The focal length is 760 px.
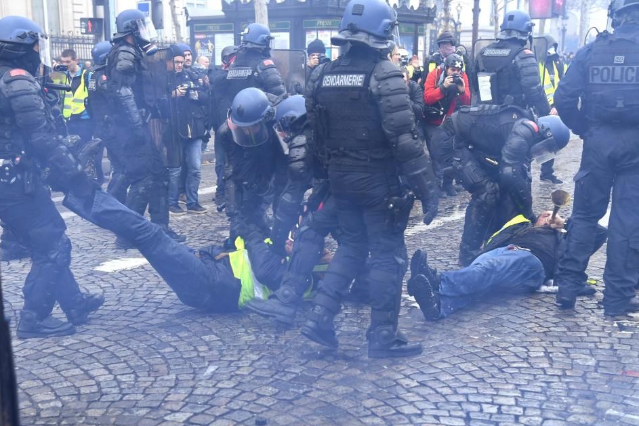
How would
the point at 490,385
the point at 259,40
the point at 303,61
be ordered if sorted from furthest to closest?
the point at 303,61
the point at 259,40
the point at 490,385

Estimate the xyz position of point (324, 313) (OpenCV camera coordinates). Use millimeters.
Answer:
(28, 602, 4554)

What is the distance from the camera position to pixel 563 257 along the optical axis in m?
5.41

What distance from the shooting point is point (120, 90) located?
7.23m

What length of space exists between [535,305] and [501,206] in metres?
1.27

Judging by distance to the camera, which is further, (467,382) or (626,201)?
(626,201)

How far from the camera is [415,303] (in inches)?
218

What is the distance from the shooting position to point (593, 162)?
5239 mm

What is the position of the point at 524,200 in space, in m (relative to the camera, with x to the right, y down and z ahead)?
(1.67, -0.10, 6.21)

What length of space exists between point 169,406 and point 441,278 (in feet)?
7.09

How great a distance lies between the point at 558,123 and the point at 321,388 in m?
3.43

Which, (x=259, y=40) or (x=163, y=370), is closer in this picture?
(x=163, y=370)

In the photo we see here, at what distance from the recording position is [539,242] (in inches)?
223

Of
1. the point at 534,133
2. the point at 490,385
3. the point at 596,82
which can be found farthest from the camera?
the point at 534,133

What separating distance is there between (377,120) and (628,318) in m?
2.29

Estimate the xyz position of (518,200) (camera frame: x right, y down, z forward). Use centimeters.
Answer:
(162, -10, 624)

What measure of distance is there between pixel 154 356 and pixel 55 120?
2.14 meters

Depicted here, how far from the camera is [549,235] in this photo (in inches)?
225

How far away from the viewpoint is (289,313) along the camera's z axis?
5033mm

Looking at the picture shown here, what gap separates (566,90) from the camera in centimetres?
531

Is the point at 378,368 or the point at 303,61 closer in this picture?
the point at 378,368

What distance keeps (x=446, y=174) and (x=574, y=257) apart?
1734mm

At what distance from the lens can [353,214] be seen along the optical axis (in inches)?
183
